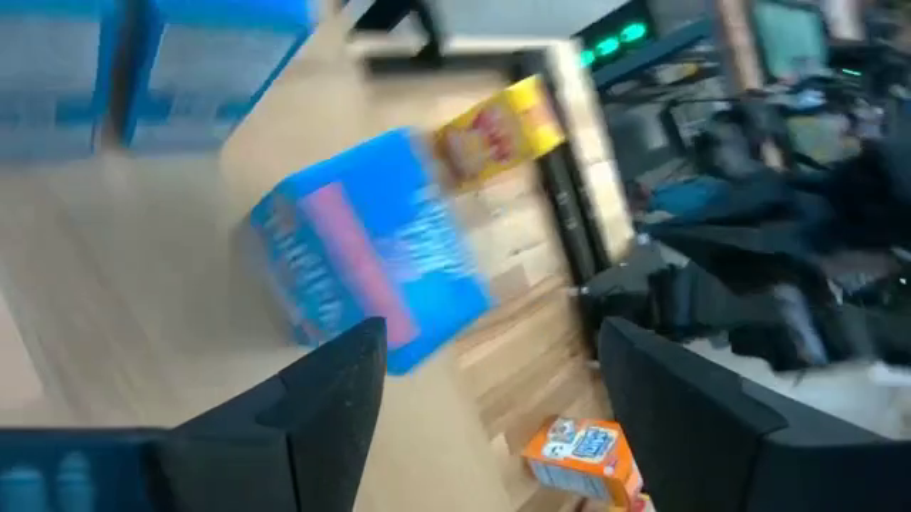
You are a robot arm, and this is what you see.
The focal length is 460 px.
the orange box seen at [577, 454] distance (gripper tips): 44.5 cm.
forward distance from the fingertips along the tool axis to the blue box seen at [359, 236]: 6.5 cm.
wrist-cam gripper alignment to the blue box seen at [359, 236]: Left 4.7 cm, up 0.6 cm.
